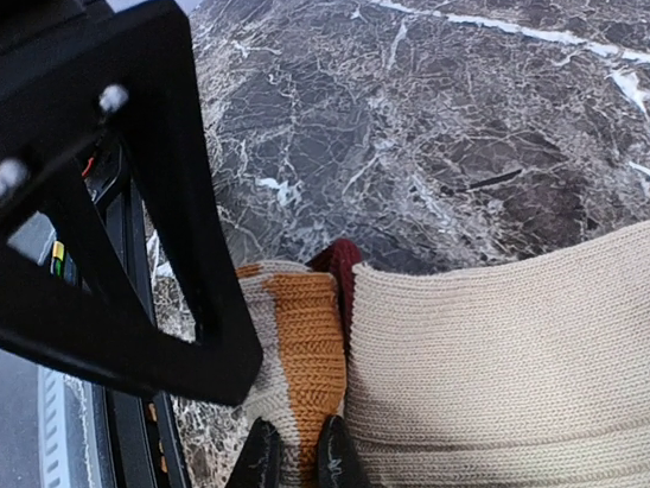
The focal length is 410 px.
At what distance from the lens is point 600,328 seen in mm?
82

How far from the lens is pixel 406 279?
0.113 metres

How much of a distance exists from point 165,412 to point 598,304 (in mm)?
156

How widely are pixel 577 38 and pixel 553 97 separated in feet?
0.106

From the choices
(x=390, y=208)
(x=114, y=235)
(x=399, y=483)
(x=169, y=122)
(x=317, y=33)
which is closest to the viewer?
(x=169, y=122)

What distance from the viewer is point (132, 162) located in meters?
0.071

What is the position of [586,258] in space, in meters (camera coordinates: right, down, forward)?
(0.068, 0.004, 0.091)

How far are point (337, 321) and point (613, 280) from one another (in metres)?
0.072

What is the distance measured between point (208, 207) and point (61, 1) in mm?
46

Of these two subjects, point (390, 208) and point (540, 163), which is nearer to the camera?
point (540, 163)

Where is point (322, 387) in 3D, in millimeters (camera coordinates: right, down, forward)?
(0, 32, 88)

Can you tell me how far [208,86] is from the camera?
0.851 feet

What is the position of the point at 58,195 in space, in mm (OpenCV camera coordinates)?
(-70, -13, 91)

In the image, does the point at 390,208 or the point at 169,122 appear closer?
the point at 169,122

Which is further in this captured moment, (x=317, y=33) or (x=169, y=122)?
(x=317, y=33)

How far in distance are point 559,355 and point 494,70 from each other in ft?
0.337

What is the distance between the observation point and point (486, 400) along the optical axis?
9.0 centimetres

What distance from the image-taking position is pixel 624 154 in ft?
0.312

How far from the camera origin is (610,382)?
0.076 meters

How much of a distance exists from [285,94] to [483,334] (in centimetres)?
15.5

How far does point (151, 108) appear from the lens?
0.208ft

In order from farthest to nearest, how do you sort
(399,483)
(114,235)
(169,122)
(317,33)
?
(114,235) > (317,33) > (399,483) > (169,122)

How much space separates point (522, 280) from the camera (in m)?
0.099
